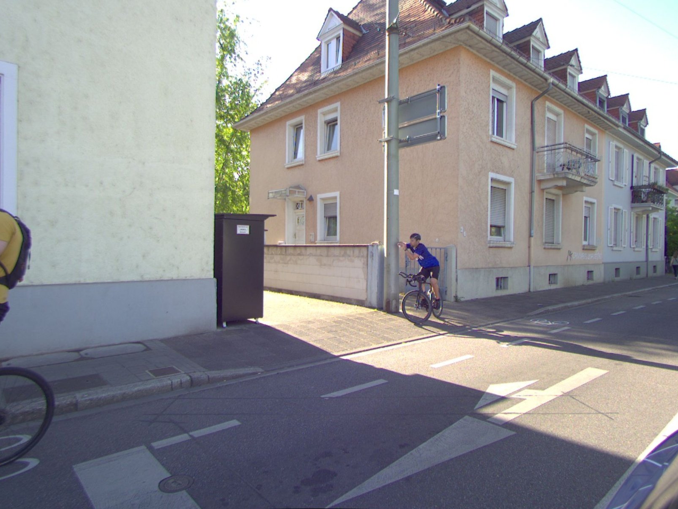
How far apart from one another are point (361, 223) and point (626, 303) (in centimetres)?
847

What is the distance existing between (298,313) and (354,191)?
24.5ft

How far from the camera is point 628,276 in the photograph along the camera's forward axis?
23.4 meters

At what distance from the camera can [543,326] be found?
347 inches

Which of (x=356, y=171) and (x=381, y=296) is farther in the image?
(x=356, y=171)

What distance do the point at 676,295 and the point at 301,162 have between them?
1476 centimetres

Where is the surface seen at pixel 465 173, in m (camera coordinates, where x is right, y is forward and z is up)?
(3.65, 12.40, 2.27)

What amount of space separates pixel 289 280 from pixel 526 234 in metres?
8.60

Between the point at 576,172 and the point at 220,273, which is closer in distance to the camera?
the point at 220,273

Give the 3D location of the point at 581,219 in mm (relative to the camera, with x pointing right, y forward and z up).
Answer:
(10427, 18693, 1473)

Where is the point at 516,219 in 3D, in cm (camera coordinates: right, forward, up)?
(601, 1460, 114)

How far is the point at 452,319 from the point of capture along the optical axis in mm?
9264

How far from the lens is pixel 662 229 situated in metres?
28.5

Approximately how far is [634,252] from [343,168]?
18.6m

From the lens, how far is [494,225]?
14.5m

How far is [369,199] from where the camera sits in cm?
1482

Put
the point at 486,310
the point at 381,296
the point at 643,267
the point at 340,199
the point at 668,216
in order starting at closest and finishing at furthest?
the point at 381,296, the point at 486,310, the point at 340,199, the point at 643,267, the point at 668,216

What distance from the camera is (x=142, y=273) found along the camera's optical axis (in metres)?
6.33

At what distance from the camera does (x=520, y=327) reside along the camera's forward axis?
8.77 meters

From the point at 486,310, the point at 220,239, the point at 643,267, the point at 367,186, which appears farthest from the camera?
the point at 643,267

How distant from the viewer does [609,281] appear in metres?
20.3

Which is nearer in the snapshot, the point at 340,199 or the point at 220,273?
the point at 220,273

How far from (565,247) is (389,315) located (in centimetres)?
1183
